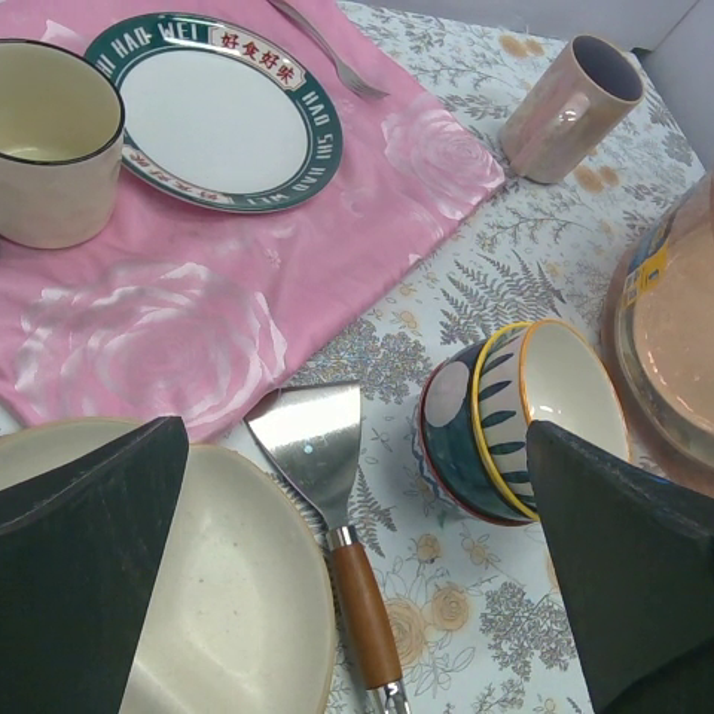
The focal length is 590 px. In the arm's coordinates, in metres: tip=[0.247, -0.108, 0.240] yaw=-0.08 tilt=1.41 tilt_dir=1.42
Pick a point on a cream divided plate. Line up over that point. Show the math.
Cream divided plate: at (238, 638)
Where the gripper would land: (208, 564)
Error right in the picture: about 0.020 m
Error up in the picture: about -0.036 m
Picture right, in the arm's axes = (cos(yaw), sin(yaw)) = (cos(-0.08), sin(-0.08)) = (0.997, -0.080)
Picture up, in the arm's axes = (-sin(yaw), cos(yaw)) = (0.080, 0.997)
Move = error right * picture right + error up * picture up = 0.020 * (0.997, -0.080) + (-0.036) * (0.080, 0.997) = (0.017, -0.037) m
Goal = tip + move = (0.247, -0.108) + (0.017, -0.037) = (0.264, -0.145) m
Length of the move = sqrt(0.017^2 + (-0.037)^2) = 0.041 m
Already lined up (within 0.02 m)? 0.041 >= 0.02, so no
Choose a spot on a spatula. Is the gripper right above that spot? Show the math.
Spatula: at (307, 427)
Where the gripper would land: (208, 564)
Error right in the picture: about 0.056 m
Error up in the picture: about 0.094 m
Picture right, in the arm's axes = (cos(yaw), sin(yaw)) = (cos(-0.08), sin(-0.08)) = (0.997, -0.080)
Picture up, in the arm's axes = (-sin(yaw), cos(yaw)) = (0.080, 0.997)
Move = error right * picture right + error up * picture up = 0.056 * (0.997, -0.080) + 0.094 * (0.080, 0.997) = (0.063, 0.089) m
Goal = tip + move = (0.247, -0.108) + (0.063, 0.089) = (0.310, -0.019) m
Length of the move = sqrt(0.063^2 + 0.089^2) = 0.109 m
Lined up (within 0.02 m)? 0.109 >= 0.02, so no
